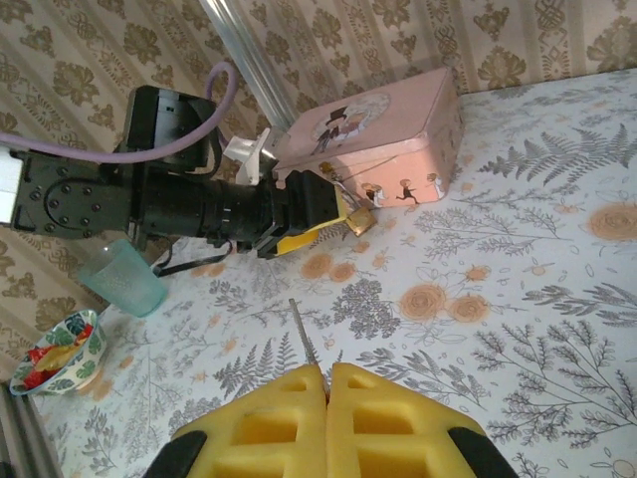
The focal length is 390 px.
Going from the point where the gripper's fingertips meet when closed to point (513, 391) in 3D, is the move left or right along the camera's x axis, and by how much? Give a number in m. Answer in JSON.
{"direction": "right", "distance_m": 0.127}

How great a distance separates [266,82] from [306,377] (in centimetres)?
87.4

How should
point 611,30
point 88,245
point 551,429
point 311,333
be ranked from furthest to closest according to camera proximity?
point 88,245 → point 611,30 → point 311,333 → point 551,429

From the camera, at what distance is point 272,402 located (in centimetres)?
7.3

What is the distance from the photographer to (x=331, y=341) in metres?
0.361

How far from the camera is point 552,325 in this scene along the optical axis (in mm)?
278

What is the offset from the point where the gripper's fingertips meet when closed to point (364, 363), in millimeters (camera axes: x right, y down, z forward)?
(35, 70, 234)

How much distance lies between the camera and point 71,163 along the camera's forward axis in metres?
0.277

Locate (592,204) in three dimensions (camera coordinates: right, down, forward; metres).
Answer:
(0.240, -0.030, 0.340)

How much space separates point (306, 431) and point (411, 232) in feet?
1.236

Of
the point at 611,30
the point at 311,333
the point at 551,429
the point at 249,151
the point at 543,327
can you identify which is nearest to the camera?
the point at 551,429

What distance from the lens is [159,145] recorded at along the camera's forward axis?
312 mm

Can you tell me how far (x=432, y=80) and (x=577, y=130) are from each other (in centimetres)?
17.6

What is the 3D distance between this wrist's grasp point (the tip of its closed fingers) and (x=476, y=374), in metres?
0.222

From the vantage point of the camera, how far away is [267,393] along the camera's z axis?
7.6 centimetres

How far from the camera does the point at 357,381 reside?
0.081m

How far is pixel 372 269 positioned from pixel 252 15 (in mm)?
635

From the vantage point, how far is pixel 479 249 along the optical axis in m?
0.362

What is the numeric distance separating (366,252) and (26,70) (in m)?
0.598

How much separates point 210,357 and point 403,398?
389 mm

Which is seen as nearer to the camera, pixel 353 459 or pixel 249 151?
pixel 353 459

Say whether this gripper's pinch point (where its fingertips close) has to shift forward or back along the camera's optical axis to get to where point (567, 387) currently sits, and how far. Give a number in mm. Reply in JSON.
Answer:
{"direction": "forward", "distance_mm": 151}

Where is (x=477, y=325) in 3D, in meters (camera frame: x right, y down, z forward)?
(0.123, 0.068, 0.306)

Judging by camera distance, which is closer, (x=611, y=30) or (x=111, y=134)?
(x=611, y=30)

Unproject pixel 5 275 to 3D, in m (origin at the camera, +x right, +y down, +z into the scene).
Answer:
(-0.495, 0.057, 0.602)

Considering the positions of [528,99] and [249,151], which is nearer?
[249,151]

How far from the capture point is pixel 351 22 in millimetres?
656
